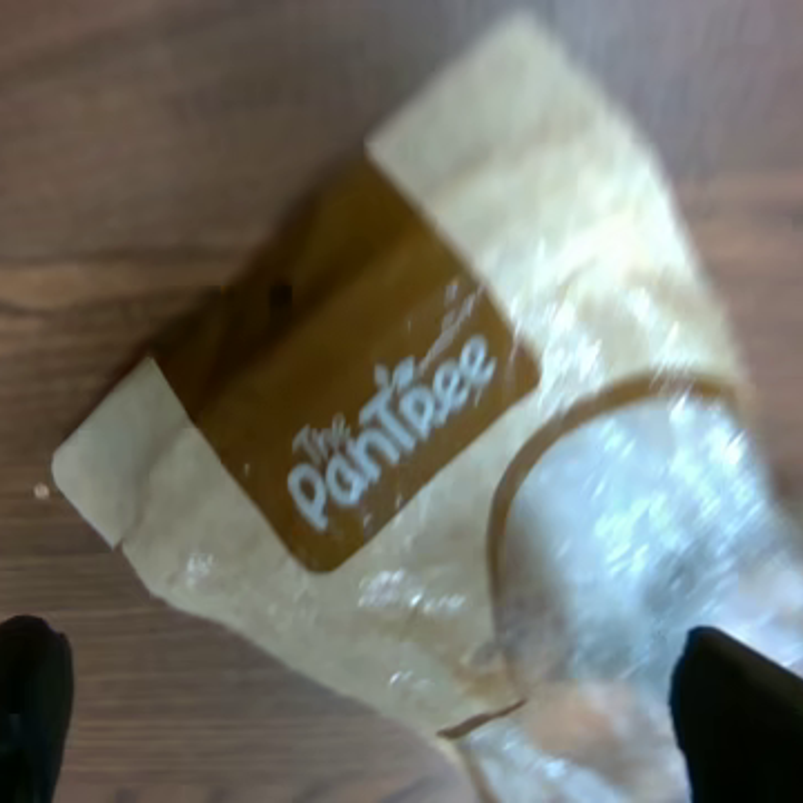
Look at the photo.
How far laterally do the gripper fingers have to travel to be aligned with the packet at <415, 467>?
1.2 cm to the right

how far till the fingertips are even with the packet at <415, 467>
7.0 cm

